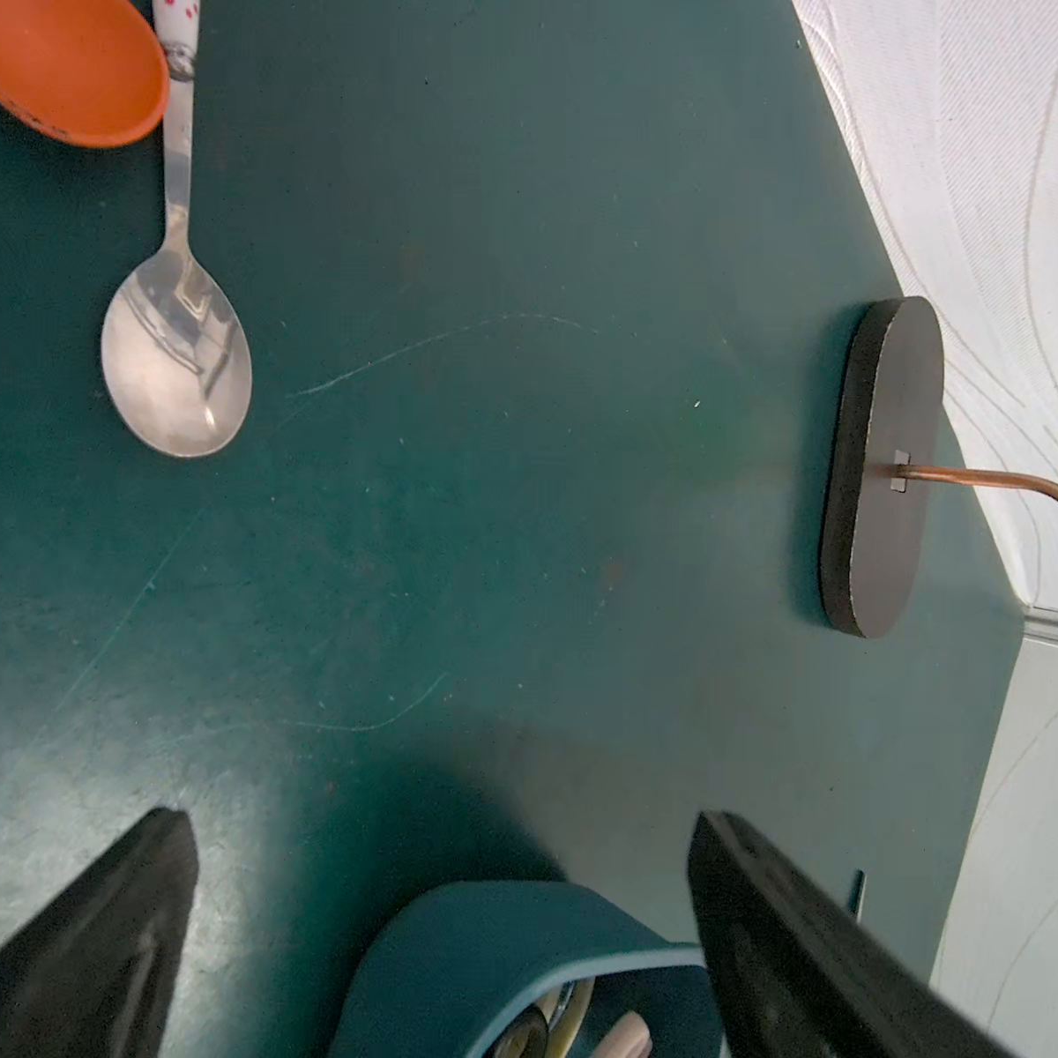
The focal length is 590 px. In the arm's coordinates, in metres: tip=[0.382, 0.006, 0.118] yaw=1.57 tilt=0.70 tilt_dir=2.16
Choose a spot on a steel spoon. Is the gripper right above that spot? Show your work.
Steel spoon: pixel (178, 367)
Spot straight below the gripper: (247, 660)
Error right in the image: about -0.020 m
Error up in the image: about 0.080 m
Image right, in the arm's axes = (cos(yaw), sin(yaw)) = (cos(1.57), sin(1.57)) = (0.001, 1.000)
Image up, in the arm's axes = (-sin(yaw), cos(yaw)) = (-1.000, 0.001)
Move = error right * image right + error up * image up = -0.020 * (0.001, 1.000) + 0.080 * (-1.000, 0.001) = (-0.080, -0.020) m
Goal = tip + move = (0.382, 0.006) + (-0.080, -0.020) = (0.302, -0.014) m
Distance to move = sqrt((-0.080)^2 + (-0.020)^2) = 0.082 m
Lined up (within 0.02 m)? 0.082 >= 0.02, so no
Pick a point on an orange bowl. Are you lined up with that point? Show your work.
Orange bowl: pixel (63, 64)
Spot straight below the gripper: (247, 660)
Error right in the image: about -0.040 m
Error up in the image: about 0.142 m
Image right, in the arm's axes = (cos(yaw), sin(yaw)) = (cos(1.57), sin(1.57)) = (0.001, 1.000)
Image up, in the arm's axes = (-sin(yaw), cos(yaw)) = (-1.000, 0.001)
Move = error right * image right + error up * image up = -0.040 * (0.001, 1.000) + 0.142 * (-1.000, 0.001) = (-0.142, -0.040) m
Goal = tip + move = (0.382, 0.006) + (-0.142, -0.040) = (0.240, -0.034) m
Distance to move = sqrt((-0.142)^2 + (-0.040)^2) = 0.148 m
Lined up (within 0.02 m)? 0.148 >= 0.02, so no
